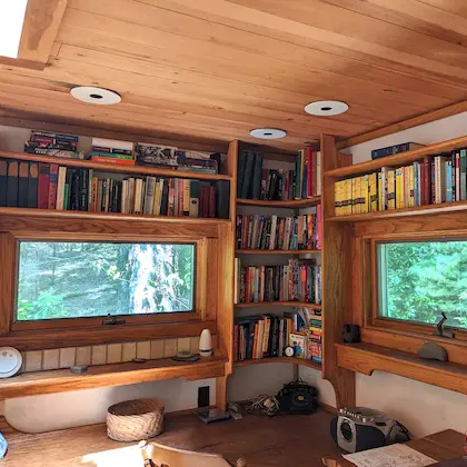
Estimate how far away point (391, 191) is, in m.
2.430
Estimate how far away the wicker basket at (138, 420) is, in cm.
249.8
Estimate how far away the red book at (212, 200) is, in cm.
303.3
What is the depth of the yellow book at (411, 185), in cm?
231.2
